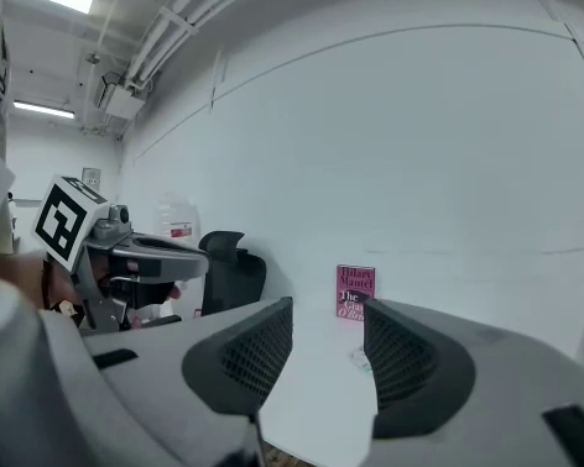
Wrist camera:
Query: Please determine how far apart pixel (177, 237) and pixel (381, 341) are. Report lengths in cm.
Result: 150.5 centimeters
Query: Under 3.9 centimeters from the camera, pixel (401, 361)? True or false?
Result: false
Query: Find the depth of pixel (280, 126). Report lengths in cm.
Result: 93.4 centimeters
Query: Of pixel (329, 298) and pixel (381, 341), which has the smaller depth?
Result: pixel (381, 341)
